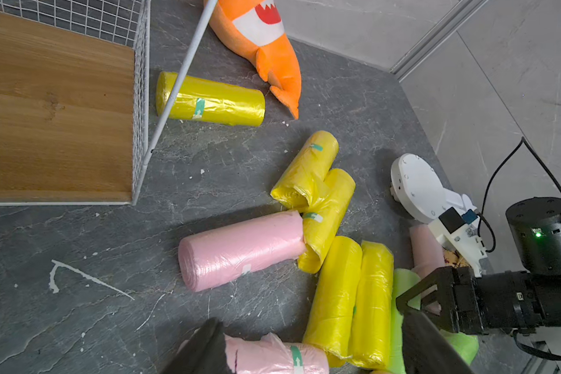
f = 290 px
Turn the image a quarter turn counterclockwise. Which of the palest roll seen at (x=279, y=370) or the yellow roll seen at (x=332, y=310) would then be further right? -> the palest roll
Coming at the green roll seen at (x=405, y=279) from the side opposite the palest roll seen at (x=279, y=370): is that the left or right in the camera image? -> right
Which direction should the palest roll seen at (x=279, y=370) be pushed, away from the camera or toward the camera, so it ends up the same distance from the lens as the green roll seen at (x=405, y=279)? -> away from the camera
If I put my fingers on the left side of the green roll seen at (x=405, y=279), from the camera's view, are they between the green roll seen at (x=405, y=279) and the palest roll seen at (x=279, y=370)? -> yes
